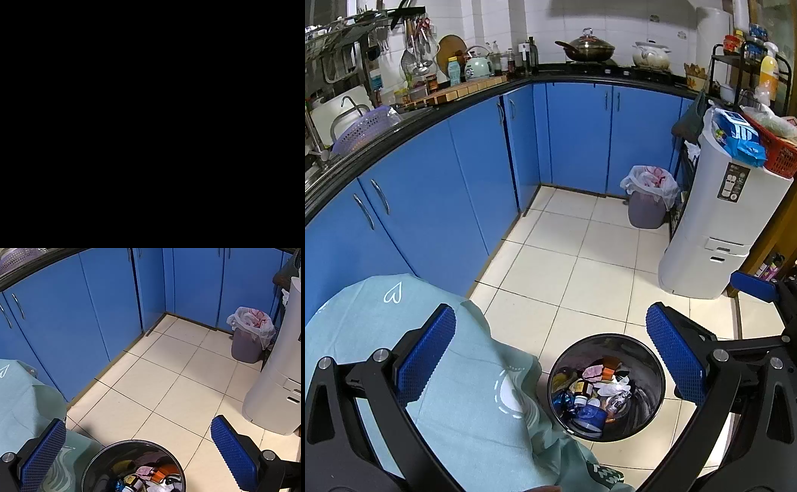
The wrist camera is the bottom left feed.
What's the distance from my viewpoint to the black trash can at [90, 486], in cm? -> Approx. 35.4 cm.
What's the distance from my viewpoint to point [155, 383], in cm? -> Approx. 107.7 cm.
What's the distance from my viewpoint to the pale tiled floor at [168, 390], in cm? -> Approx. 103.5 cm.
What's the distance from my viewpoint to point [23, 390], in cm? -> Approx. 32.0 cm.
What's the distance from my viewpoint to point [109, 367], in cm? -> Approx. 118.3 cm.
What's the distance from my viewpoint to point [268, 395], in cm? -> Approx. 69.1 cm.
What distance separates point [284, 391] from the camera, in cm? -> Approx. 61.3 cm.
Find the real distance, not the image one, between the black trash can at [90, 486] and the pale tiled floor at [168, 390]. Report lengths in cm. -> Approx. 73.9 cm.
